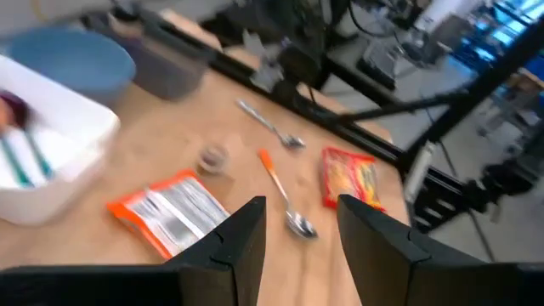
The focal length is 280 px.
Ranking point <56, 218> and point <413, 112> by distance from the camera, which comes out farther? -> Point <413, 112>
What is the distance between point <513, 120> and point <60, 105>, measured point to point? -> 213.5 in
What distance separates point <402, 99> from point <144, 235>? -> 33.1 in
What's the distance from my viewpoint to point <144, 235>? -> 12.2 in
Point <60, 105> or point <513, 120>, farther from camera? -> Point <513, 120>
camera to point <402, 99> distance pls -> 34.5 in
